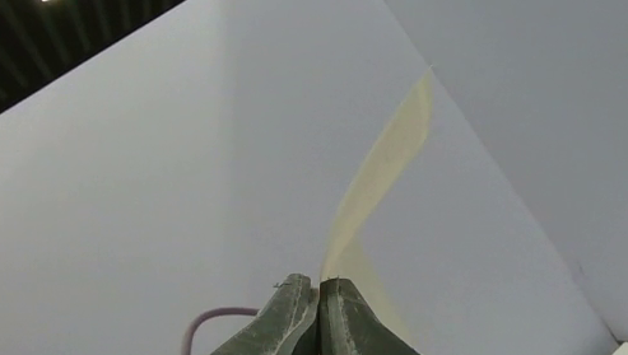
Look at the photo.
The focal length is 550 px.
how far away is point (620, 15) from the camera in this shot ~62.3 cm
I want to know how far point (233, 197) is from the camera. ~87.9 cm
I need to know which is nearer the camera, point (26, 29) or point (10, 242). point (10, 242)
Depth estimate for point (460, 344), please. ~94.1 cm
